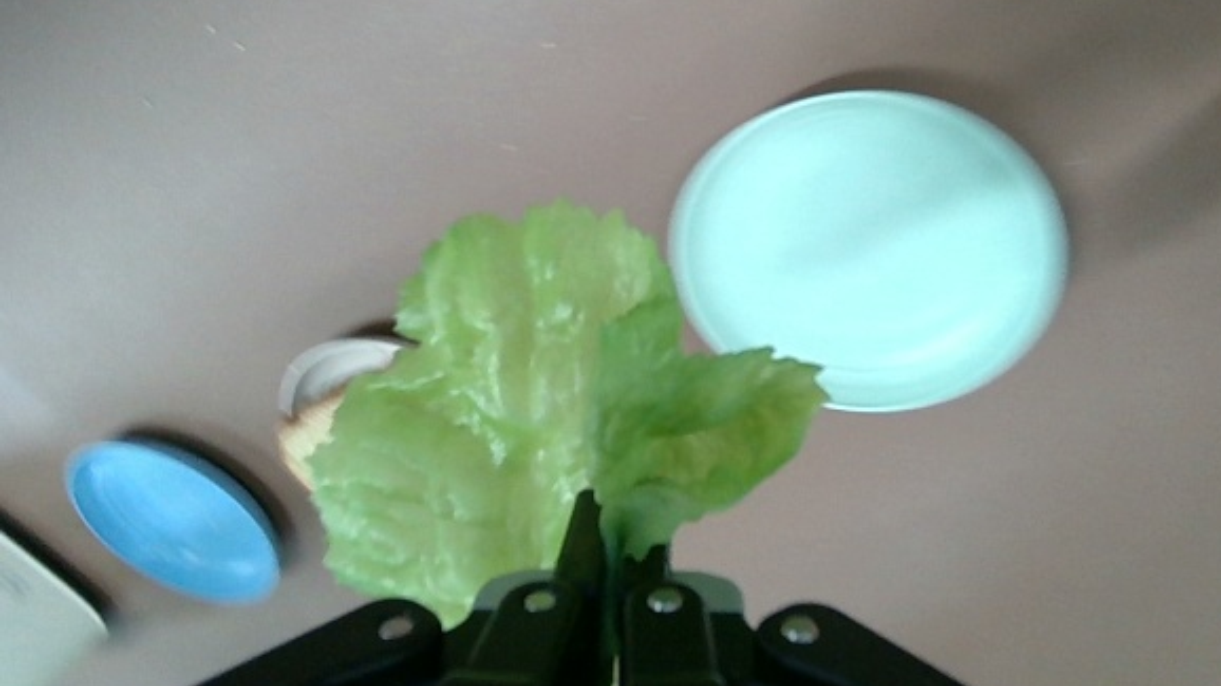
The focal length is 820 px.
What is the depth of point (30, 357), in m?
0.688
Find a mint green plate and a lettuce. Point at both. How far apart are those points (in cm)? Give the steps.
Mint green plate: at (871, 235), depth ≈ 44.4 cm
Lettuce: at (546, 387), depth ≈ 16.4 cm
Gap in the image plane ≈ 13.5 cm
Depth gap = 44.4 − 16.4 = 28.0 cm
Distance = √(gap in the image plane² + depth gap²) = √(13.5² + 28.0²) = 31.1 cm
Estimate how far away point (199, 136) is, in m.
0.522
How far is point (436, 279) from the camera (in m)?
0.177
